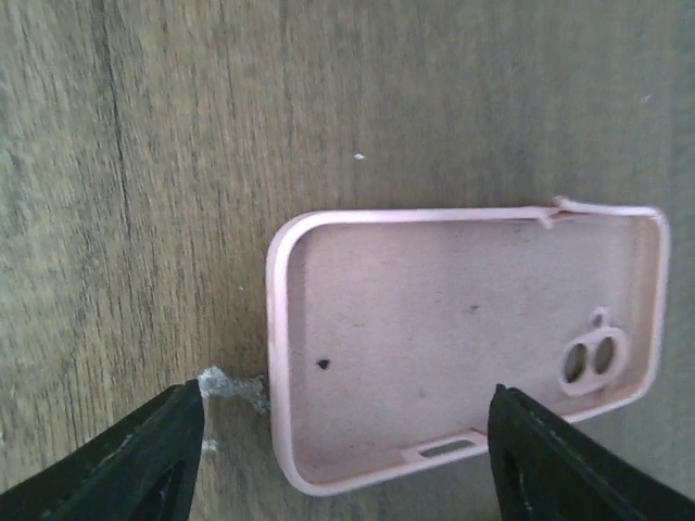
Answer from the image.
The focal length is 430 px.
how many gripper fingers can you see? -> two
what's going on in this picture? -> a pink phone case with a damaged edge lies on a wood-grain surface, with two black gripper fingers at the bottom.
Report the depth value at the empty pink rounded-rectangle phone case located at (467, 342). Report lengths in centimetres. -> About 14.1 centimetres
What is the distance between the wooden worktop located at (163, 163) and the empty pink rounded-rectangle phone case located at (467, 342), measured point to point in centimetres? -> About 10.6 centimetres
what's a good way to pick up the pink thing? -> gently pinch its raised rim, away from the broken part
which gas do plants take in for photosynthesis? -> carbon dioxide
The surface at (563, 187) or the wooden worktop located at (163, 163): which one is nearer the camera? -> The wooden worktop located at (163, 163)
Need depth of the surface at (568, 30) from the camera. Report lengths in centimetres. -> About 13.9 centimetres
